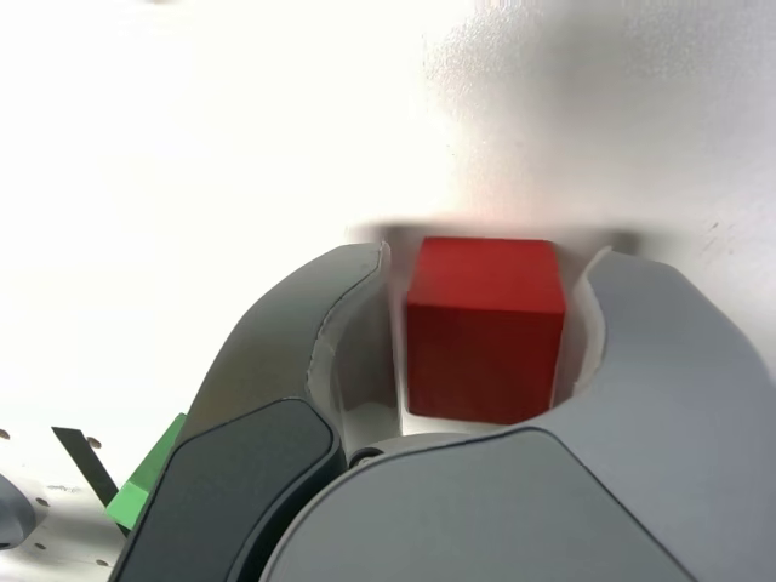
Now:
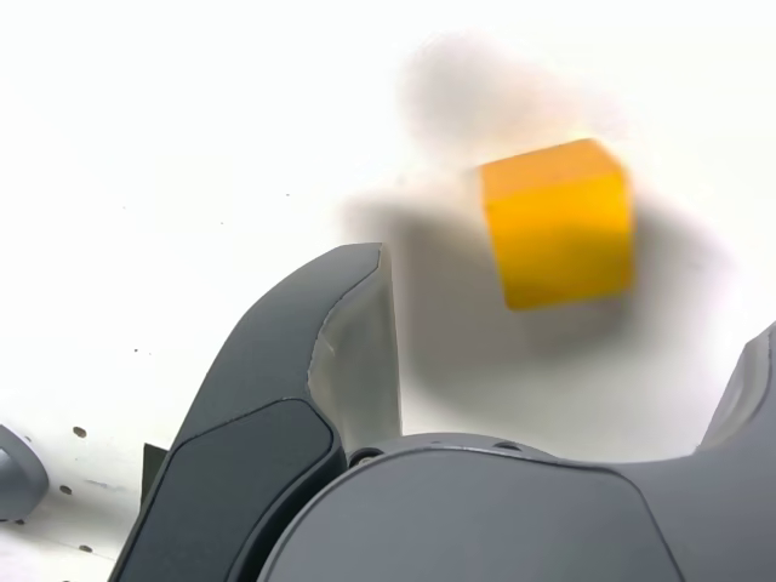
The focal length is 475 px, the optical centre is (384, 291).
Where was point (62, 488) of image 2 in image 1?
[38, 501]
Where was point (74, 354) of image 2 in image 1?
out of view
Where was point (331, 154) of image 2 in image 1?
out of view
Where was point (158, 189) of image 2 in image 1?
out of view
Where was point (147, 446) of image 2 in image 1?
[56, 430]
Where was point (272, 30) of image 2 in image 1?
out of view
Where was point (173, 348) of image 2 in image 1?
out of view
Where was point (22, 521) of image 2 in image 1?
[42, 546]
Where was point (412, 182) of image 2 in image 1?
out of view
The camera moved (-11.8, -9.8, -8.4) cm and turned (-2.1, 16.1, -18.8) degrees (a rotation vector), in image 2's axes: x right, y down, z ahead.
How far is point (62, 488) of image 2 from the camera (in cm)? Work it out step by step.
Same point in image 1: (38, 501)
Lens distortion: small
Corrected for the turn = (38, 501) rotated by (2.1, -16.1, 18.8) degrees = (-291, 360)
Shift in x = -291 − 62 = -353 px
Pixels from centre = -291 − 384 = -675 px
Depth = (focal length × move right − pixels from centre × move ahead) ÷ shift = (475 × (-11.8) − (-675) × (-8.4)) ÷ (-353) = (-5605 − 5670) ÷ (-353) = -11275 ÷ (-353) = 31.9 cm
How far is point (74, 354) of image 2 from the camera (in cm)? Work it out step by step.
Same point in image 1: out of view, so can't triangulate
Depth by eye ≈ 25.2 cm
